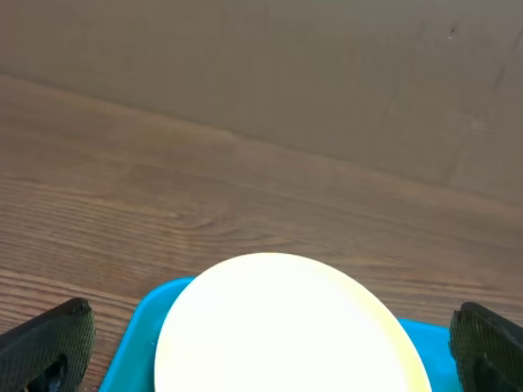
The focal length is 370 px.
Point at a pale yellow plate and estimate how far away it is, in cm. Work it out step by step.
Position in the image: (278, 327)
Edges: (164, 322), (397, 322)
Apparent size = 397 − 164 = 233 px
Real size ≈ 17.6 cm
Distance from the camera = focal length × real size / apparent size = 370 × 17.6 / 233 = 27.9 cm
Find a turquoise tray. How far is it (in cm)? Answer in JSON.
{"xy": [131, 370], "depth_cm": 23.6}
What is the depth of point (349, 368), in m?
0.273
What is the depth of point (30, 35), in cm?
56.8
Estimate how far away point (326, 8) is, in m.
0.530
